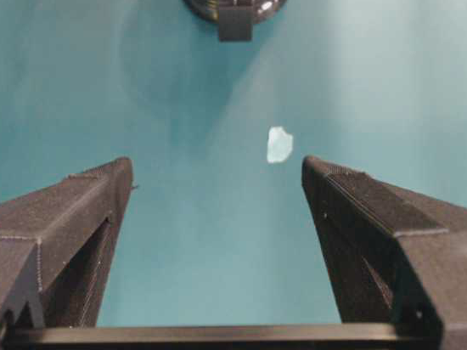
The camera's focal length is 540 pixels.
The longest measurement of the small pale scrap is around 18 mm.
The true width of the small pale scrap is 12 mm.
Along the camera's viewing axis, the small pale scrap is 269 mm out.
